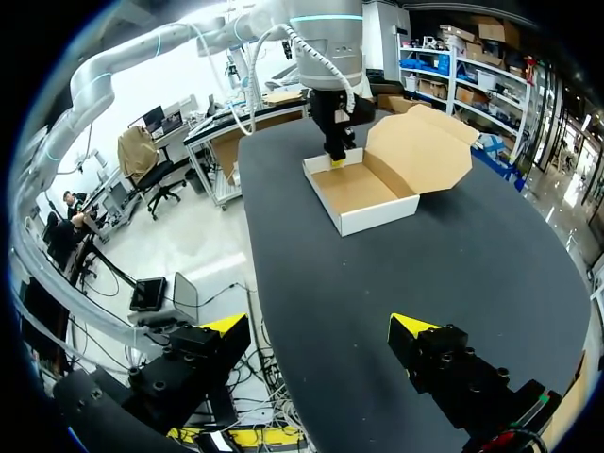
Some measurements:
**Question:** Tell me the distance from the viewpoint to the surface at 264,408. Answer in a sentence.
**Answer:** It's roughly 600 millimeters from the lens.

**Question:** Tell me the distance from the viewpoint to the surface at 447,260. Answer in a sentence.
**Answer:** It's roughly 250 millimeters from the lens.

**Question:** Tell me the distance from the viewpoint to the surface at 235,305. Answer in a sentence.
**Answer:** It's roughly 937 millimeters from the lens.

